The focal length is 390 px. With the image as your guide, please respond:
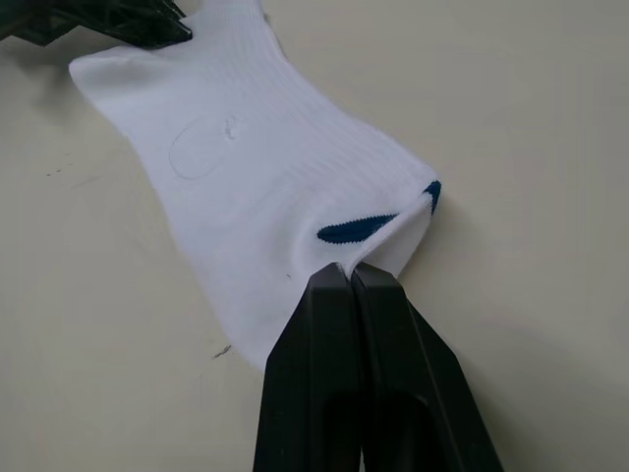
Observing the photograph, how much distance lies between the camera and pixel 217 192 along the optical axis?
0.141m

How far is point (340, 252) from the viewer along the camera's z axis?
10.9 centimetres

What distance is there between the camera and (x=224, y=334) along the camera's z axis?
0.114 m

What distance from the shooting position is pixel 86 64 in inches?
7.47

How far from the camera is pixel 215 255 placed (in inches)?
4.98

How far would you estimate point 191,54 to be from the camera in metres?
0.193

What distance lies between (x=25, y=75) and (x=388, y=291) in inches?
10.43

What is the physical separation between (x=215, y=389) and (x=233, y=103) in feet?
0.386

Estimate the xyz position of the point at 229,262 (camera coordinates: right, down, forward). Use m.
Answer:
(-0.027, 0.009, 0.123)

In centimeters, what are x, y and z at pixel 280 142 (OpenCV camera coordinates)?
(-1.3, -3.5, 14.7)

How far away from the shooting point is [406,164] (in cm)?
12.5

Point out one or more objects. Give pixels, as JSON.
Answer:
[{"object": "sock", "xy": [247, 158]}]

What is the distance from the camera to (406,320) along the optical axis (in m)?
0.068

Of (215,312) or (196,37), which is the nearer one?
(215,312)

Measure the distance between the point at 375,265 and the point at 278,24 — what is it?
0.176 metres

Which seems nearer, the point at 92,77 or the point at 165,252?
the point at 165,252

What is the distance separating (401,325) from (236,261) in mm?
69
